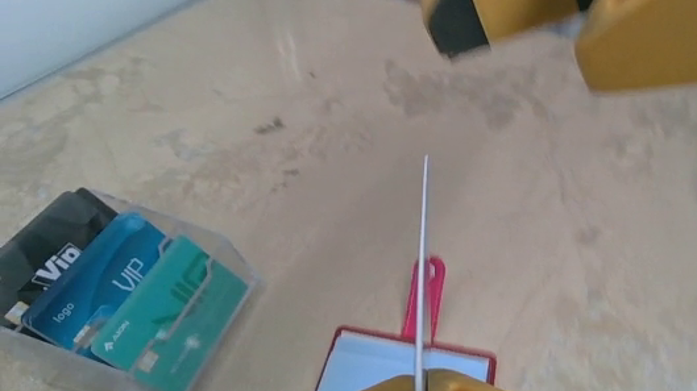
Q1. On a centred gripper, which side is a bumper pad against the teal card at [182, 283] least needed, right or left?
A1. right

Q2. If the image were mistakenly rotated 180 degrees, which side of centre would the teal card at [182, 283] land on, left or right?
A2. right

